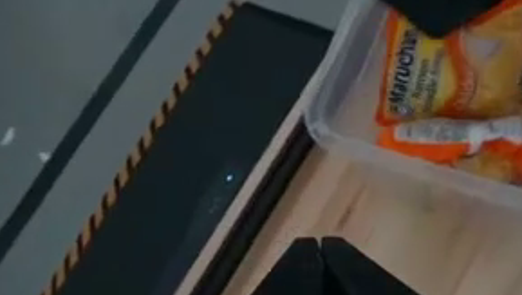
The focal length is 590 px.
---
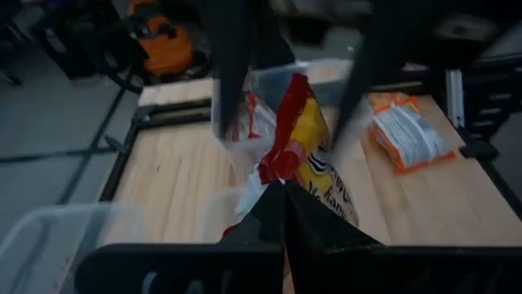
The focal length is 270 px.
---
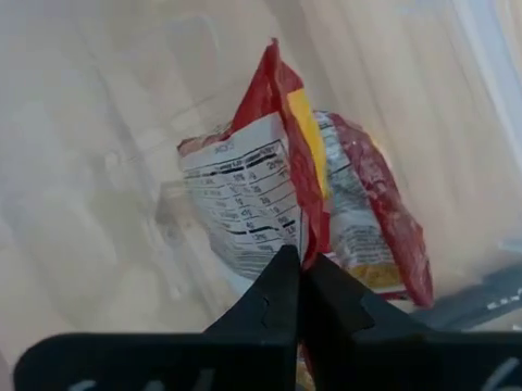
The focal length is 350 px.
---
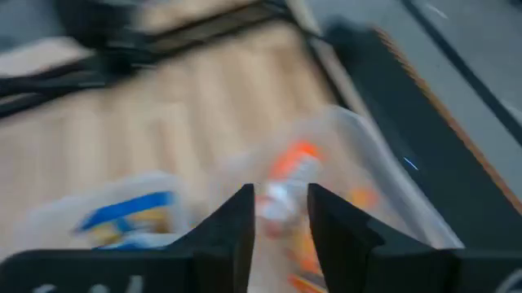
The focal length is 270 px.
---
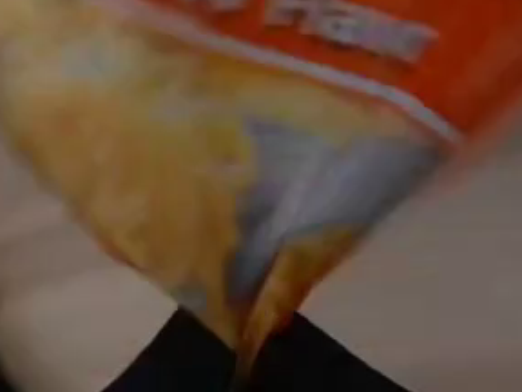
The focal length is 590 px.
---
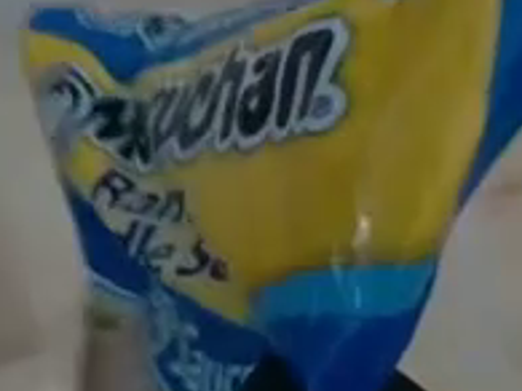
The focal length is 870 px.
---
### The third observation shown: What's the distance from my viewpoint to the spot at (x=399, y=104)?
0.25 metres

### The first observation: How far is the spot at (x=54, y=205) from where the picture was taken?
1.70 metres

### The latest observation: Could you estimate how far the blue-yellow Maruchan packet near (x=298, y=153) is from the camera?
0.10 metres

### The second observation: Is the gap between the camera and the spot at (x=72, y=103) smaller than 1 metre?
no

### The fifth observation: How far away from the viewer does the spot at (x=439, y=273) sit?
0.13 metres

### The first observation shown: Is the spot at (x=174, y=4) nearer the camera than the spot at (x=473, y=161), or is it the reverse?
the spot at (x=473, y=161)

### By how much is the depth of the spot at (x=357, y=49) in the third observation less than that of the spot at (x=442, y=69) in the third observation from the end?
1.21 metres

